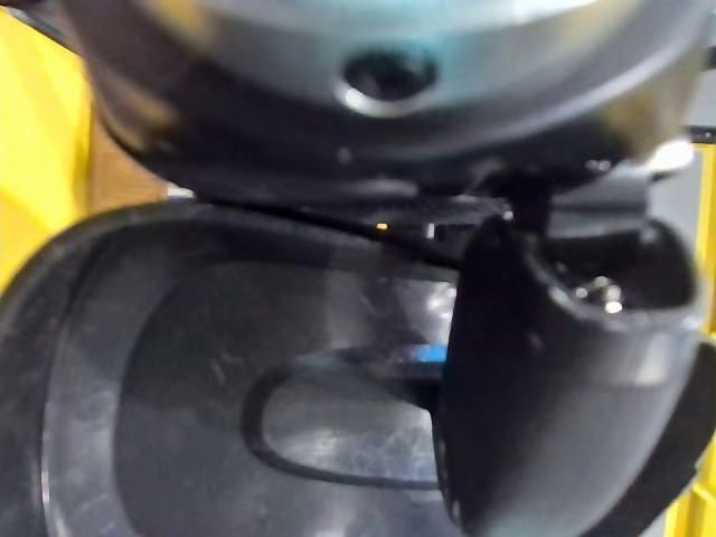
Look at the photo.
In this photo, does the spot at pixel 100,479 lie less than 68 mm from the point the shot was taken from?
no
In this photo, does the spot at pixel 250,148 lie less than 30 mm from the point the shot was taken from?
no
In this photo, does the spot at pixel 163,263 lie less than 100 mm from the point the shot was taken from?
yes
